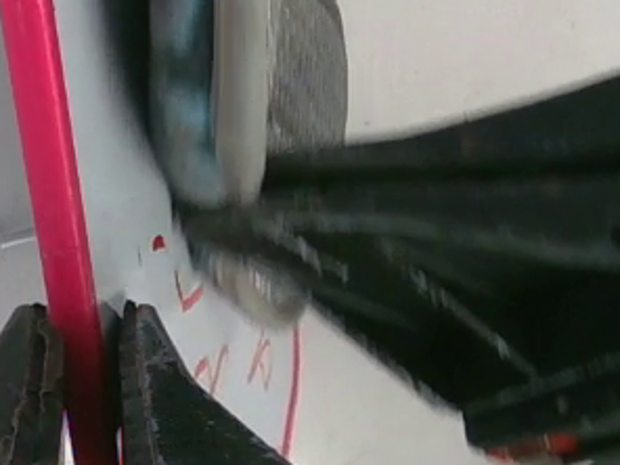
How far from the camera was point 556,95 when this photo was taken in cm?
17.8

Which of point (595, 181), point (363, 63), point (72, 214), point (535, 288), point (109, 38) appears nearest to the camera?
point (72, 214)

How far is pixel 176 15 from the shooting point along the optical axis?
135mm

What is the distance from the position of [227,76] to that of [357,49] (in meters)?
0.296

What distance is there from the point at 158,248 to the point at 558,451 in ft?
0.310

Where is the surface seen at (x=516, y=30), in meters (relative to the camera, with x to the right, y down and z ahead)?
(0.102, -0.105, 0.499)

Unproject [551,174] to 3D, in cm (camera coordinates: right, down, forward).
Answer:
(4.1, -1.0, 17.3)

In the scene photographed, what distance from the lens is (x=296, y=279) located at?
0.610 feet

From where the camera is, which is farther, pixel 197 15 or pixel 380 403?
pixel 380 403

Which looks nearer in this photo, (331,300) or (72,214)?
(72,214)

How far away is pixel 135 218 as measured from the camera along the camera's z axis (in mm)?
142

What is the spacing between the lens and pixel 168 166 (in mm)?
155

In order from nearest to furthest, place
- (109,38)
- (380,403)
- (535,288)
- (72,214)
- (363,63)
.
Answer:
(72,214) → (109,38) → (535,288) → (363,63) → (380,403)

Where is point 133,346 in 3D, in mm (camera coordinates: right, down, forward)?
(-23, 15, 117)

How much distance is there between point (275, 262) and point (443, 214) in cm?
3.3

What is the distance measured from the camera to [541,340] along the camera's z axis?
19.3 cm

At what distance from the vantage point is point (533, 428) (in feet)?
0.645

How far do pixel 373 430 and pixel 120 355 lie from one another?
390 mm

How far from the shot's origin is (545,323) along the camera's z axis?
0.632 feet

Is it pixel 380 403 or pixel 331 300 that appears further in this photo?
pixel 380 403

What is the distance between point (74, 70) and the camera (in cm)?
11.4

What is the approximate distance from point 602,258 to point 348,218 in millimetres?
41

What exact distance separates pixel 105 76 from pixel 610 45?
0.474 metres
